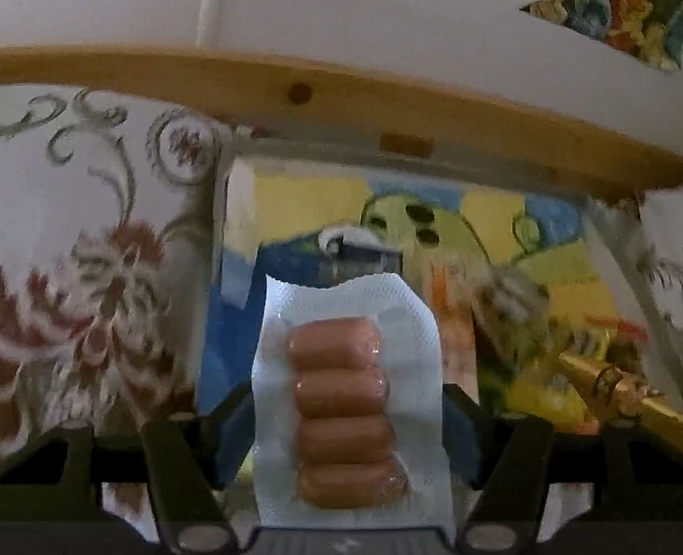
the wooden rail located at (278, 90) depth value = 15.6 inches.
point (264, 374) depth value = 6.1 inches.
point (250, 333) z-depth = 11.0 inches.
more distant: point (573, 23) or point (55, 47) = Point (573, 23).
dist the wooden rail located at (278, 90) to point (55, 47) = 8.3 inches.
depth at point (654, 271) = 15.2 inches.
